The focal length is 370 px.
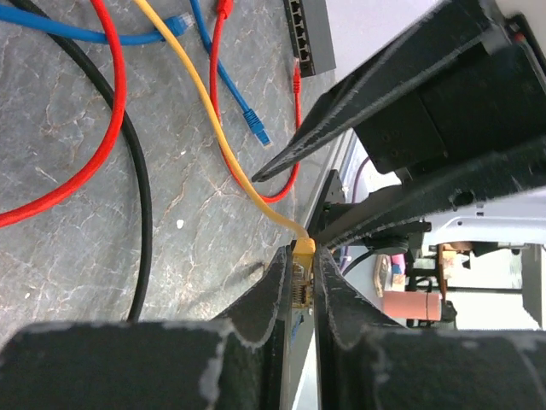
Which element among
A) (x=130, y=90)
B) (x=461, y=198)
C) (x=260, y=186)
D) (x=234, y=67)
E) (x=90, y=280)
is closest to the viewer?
(x=461, y=198)

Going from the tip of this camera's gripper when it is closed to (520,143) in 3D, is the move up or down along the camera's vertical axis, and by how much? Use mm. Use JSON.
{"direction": "up", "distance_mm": 45}

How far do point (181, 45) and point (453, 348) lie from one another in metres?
0.313

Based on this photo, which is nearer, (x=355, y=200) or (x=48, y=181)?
(x=48, y=181)

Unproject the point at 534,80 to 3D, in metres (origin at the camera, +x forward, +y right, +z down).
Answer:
(0.134, 0.102, -0.049)

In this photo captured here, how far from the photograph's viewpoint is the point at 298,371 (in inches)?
17.14

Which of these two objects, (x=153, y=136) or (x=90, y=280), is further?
(x=153, y=136)

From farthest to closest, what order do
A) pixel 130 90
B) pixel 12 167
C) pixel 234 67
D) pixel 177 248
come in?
pixel 234 67 → pixel 177 248 → pixel 130 90 → pixel 12 167

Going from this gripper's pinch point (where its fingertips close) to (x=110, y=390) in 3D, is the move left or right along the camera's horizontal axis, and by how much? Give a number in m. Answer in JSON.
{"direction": "left", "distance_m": 0.026}

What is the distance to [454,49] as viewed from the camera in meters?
0.141

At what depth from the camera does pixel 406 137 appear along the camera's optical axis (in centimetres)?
19.1

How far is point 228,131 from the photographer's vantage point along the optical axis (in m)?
0.351

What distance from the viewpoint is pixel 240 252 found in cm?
35.9

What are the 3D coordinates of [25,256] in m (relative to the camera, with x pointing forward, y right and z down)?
(0.193, -0.121, 0.026)

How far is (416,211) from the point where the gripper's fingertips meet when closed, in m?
0.058

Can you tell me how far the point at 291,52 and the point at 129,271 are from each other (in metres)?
0.359

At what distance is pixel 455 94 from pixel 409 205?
54 millimetres

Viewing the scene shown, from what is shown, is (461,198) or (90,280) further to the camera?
(90,280)

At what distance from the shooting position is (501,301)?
3.406 metres

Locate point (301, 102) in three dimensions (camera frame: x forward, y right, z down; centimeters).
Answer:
(50.6, 4.0, -14.0)

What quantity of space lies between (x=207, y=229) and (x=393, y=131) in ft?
0.597

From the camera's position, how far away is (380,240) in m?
0.471

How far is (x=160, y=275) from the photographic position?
0.886 ft

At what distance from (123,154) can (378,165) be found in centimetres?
16.1

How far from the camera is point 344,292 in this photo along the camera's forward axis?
0.093 meters

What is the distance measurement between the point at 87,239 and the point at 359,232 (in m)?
0.156

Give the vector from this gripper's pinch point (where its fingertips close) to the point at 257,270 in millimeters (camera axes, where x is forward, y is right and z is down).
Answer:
(237, -28, 49)
